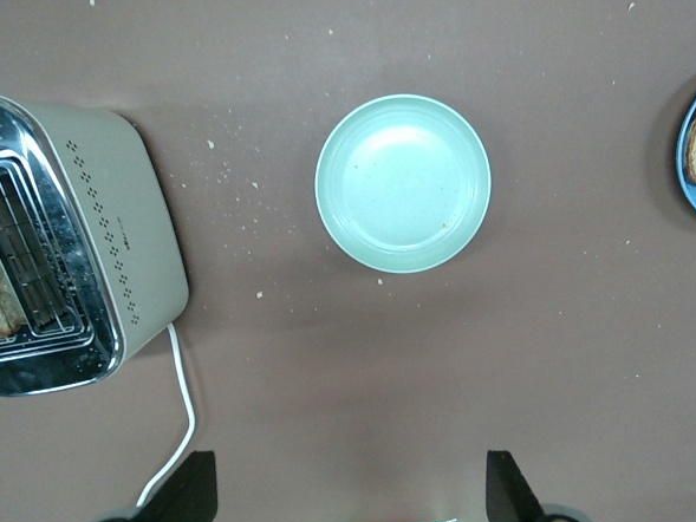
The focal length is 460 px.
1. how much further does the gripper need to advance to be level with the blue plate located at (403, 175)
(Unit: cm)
Around 38.2 cm forward.
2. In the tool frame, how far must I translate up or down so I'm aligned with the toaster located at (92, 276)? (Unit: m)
It's 0.051 m up.
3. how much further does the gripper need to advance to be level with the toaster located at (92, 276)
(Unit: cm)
Around 22.1 cm forward.
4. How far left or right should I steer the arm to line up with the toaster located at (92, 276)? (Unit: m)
That's 0.232 m to the left.
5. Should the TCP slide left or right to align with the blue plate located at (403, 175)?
Right, no doubt.
